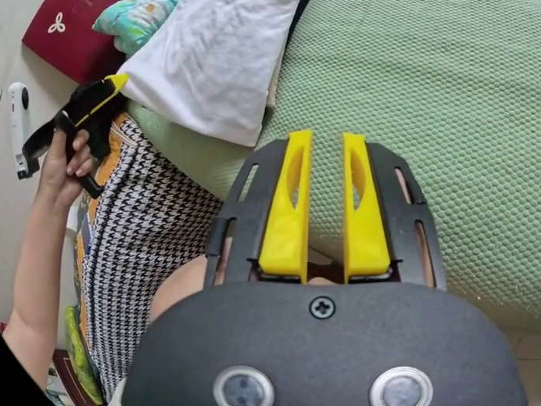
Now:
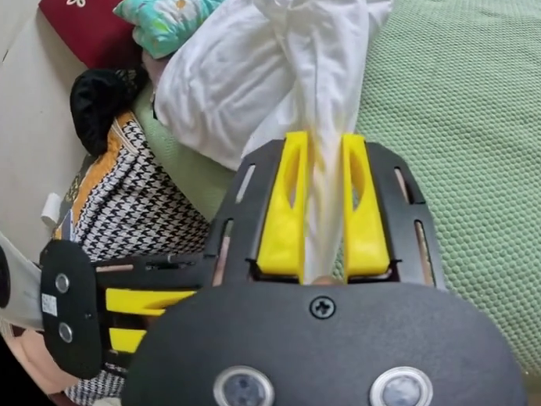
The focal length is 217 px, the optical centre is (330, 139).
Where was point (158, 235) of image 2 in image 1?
[167, 215]
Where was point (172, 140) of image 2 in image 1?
[163, 125]
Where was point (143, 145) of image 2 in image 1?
[140, 137]
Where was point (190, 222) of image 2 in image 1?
[193, 199]
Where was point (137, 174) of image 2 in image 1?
[140, 164]
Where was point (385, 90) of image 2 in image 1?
[319, 45]
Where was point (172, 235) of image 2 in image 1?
[179, 214]
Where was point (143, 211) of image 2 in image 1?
[150, 196]
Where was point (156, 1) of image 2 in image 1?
[129, 11]
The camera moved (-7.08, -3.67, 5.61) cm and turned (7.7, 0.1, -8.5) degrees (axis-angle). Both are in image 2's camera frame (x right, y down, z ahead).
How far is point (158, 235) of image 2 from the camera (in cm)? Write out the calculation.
Match in image 1: (167, 215)
Lens distortion: too large to triangulate
Depth by eye ≈ 48.8 cm
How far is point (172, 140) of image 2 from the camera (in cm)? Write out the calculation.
Match in image 1: (163, 125)
Lens distortion: too large to triangulate
Depth by eye ≈ 38.4 cm
